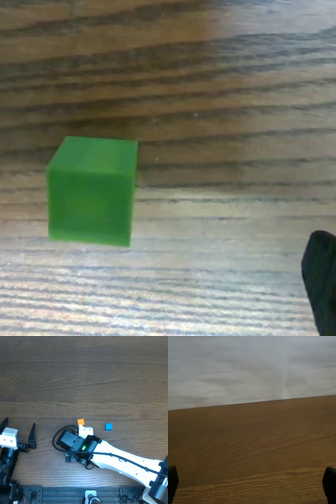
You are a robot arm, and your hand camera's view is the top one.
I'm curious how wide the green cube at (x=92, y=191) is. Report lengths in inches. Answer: 1.0 inches
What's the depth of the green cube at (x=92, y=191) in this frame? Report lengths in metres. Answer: 0.108 metres
